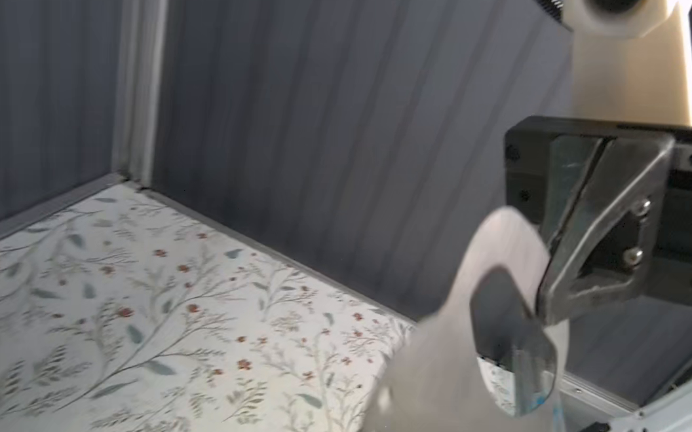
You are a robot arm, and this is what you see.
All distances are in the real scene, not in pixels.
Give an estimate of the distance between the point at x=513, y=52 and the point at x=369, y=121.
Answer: Around 22.3 cm, point to point.
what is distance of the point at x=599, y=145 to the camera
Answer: Close to 17.2 cm.
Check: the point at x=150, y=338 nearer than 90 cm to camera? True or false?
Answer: true
